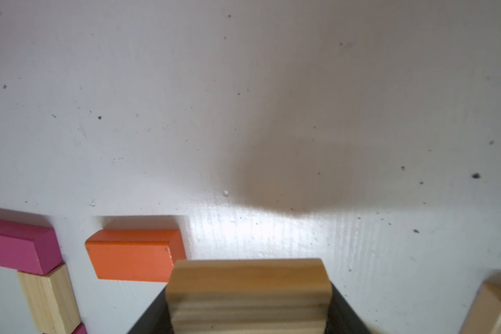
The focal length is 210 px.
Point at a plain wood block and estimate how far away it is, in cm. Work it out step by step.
Position in the image: (48, 290)
Endpoints: (29, 307), (74, 296)
Apparent span = √((74 - 29)² + (307 - 296)²) = 46 px
Physical span ≈ 3.7 cm
Depth = focal length × physical span / apparent span = 210 × 3.7 / 46 = 16.9 cm
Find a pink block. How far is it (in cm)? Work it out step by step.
Position in the image: (20, 246)
Endpoints: (8, 267), (16, 223)
Apparent span = √((16 - 8)² + (267 - 223)²) = 45 px
Physical span ≈ 3.3 cm
Depth = focal length × physical span / apparent span = 210 × 3.3 / 45 = 15.4 cm
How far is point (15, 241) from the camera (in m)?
0.148
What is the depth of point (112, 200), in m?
0.139
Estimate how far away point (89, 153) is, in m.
0.131
